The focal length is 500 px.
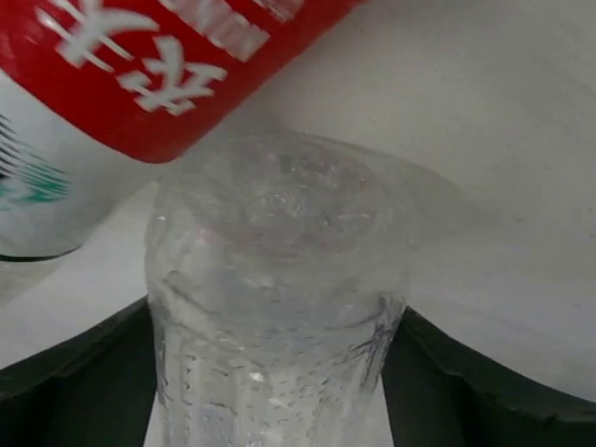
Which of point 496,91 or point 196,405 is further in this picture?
point 196,405

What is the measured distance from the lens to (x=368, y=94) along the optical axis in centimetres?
12.8

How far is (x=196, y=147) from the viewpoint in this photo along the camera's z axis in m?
0.137

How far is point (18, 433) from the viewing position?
2.64 inches

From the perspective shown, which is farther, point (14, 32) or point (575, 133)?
point (575, 133)

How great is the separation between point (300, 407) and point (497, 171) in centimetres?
9.8

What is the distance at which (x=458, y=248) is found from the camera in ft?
0.499

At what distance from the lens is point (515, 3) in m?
0.114

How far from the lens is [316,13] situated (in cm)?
7.5

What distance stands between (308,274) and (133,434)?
6.3 centimetres

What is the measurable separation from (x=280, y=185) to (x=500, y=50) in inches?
2.52

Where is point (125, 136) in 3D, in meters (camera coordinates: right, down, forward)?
(-0.028, -0.014, 0.080)

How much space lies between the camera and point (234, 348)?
6.03 inches

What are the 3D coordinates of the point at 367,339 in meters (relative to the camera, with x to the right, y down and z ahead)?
(0.022, 0.037, 0.159)

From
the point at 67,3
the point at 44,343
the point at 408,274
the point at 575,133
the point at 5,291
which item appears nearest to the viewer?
the point at 67,3

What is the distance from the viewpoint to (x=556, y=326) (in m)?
0.166

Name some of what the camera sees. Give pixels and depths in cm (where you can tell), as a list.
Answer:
- clear bottle (273, 321)
- red-label bottle (127, 42): 6.8 cm

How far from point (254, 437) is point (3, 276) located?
0.107 metres
